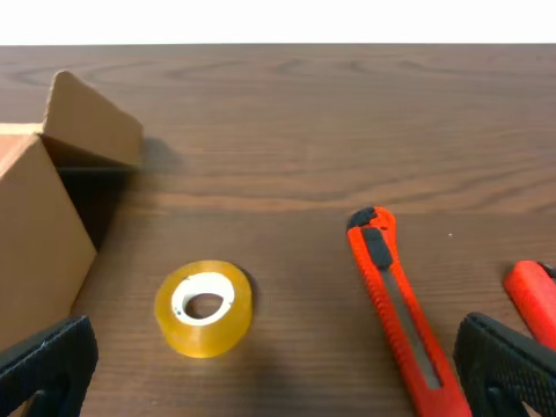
Comparing how far the point at (143, 269) and the point at (100, 85) are from the camera, the farther is the point at (100, 85).
The vector from the point at (95, 261) to the point at (465, 289) has a length of twenty-five centimetres.
Comparing the point at (484, 58) with the point at (465, 289), the object at greater depth is the point at (484, 58).
In terms of distance to the camera, between the point at (95, 261) and the point at (86, 189) the larger belongs to the point at (86, 189).
The distance from the camera to the point at (278, 284) is twenty-four centimetres.
